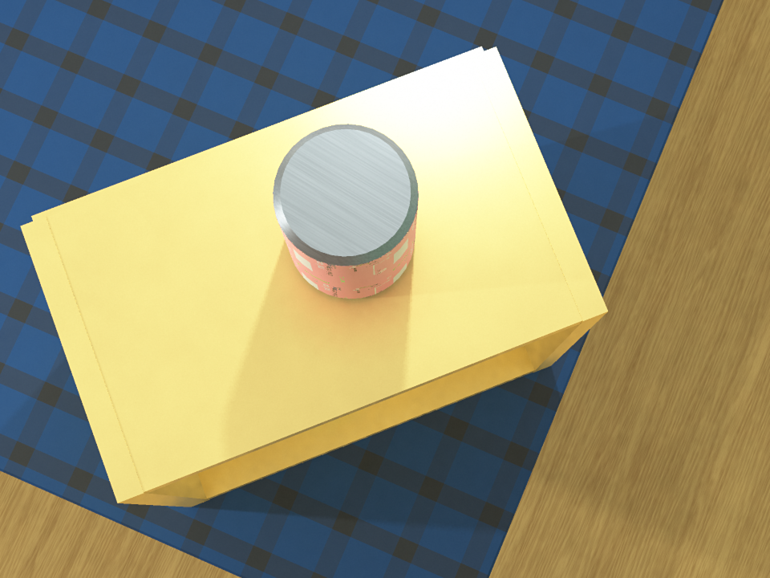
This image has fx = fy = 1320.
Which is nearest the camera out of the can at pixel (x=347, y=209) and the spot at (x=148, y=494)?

can at pixel (x=347, y=209)

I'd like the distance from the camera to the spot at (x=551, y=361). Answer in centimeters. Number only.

99.7

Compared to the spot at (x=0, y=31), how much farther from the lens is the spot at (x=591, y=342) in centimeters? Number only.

80.1

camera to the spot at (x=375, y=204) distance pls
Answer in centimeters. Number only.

66.7

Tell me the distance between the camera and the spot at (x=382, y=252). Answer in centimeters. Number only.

66.5

